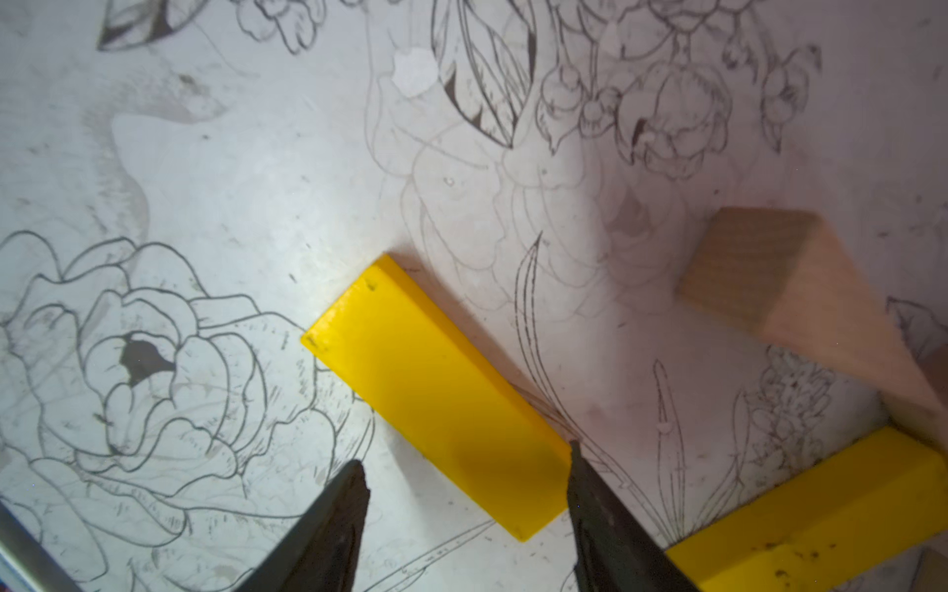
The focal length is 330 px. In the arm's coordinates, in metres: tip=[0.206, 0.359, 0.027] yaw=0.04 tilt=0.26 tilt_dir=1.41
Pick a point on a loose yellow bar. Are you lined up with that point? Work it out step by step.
Loose yellow bar: pixel (411, 374)
Going straight down, the gripper lands at: (468, 471)
Error right in the image ~ -0.016 m
Error up in the image ~ 0.030 m
Image right, in the arm's axes = (cos(yaw), sin(yaw)) = (cos(0.04), sin(0.04)) = (0.999, 0.040)
Image up, in the arm's axes = (-sin(yaw), cos(yaw)) = (-0.040, 0.999)
Move = error right * image right + error up * image up = -0.016 * (0.999, 0.040) + 0.030 * (-0.040, 0.999) = (-0.017, 0.029) m
Target = tip + move = (0.206, 0.359) + (-0.017, 0.029) = (0.189, 0.388) m
Distance to move = sqrt((-0.017)**2 + 0.029**2) = 0.034 m
Lined up (within 0.02 m)? 0.034 >= 0.02, so no
